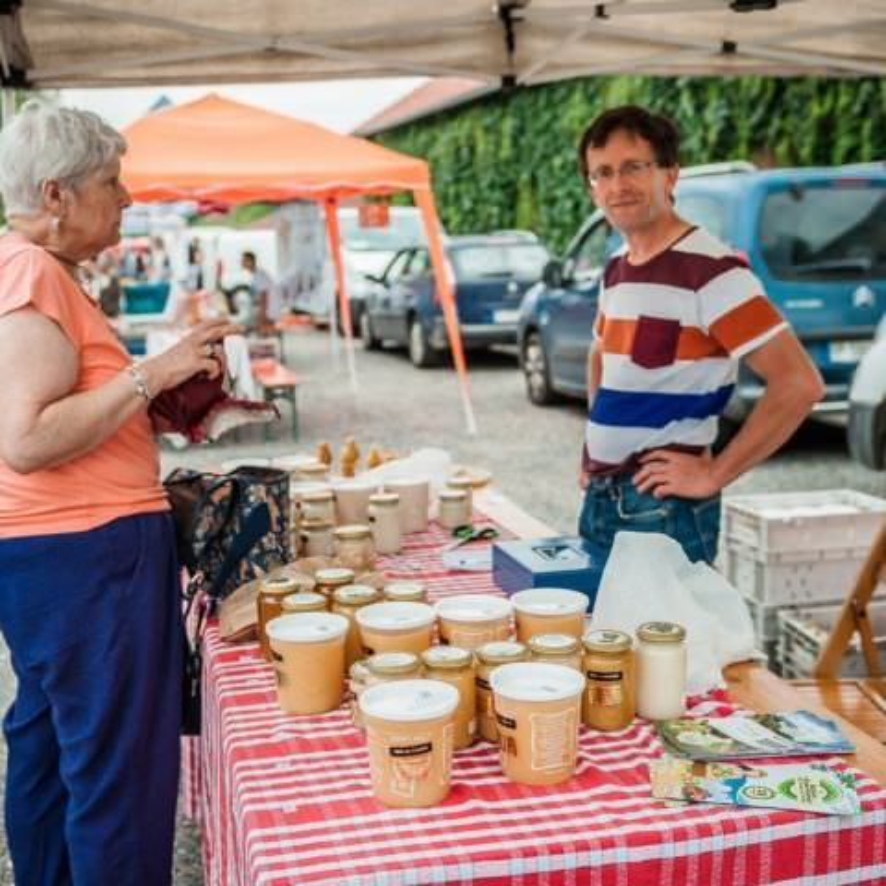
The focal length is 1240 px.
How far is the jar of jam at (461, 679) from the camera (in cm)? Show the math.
Opposite edges: (435, 645), (473, 743)
True span: about 15.8 cm
Span in pixels = sqrt((473 - 435)^2 + (743 - 645)^2) = 105 px
Distance = focal length * true span / span in pixels = 1240 * 15.8 / 105 = 186.6 cm
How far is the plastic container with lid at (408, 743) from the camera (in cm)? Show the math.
Opposite edges: (408, 679), (408, 808)
True span: about 17.6 cm
Span in pixels = 808 - 679 = 129 px
Distance = focal length * true span / span in pixels = 1240 * 17.6 / 129 = 169.2 cm
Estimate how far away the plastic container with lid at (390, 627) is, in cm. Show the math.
Opposite edges: (357, 626), (436, 628)
True span: about 13.3 cm
Span in pixels = sqrt((436 - 357)^2 + (628 - 626)^2) = 79 px
Distance = focal length * true span / span in pixels = 1240 * 13.3 / 79 = 208.8 cm
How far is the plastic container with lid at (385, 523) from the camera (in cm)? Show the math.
Opposite edges: (383, 491), (389, 555)
True span: about 16.3 cm
Span in pixels = sqrt((389 - 383)^2 + (555 - 491)^2) = 64 px
Distance = focal length * true span / span in pixels = 1240 * 16.3 / 64 = 315.8 cm
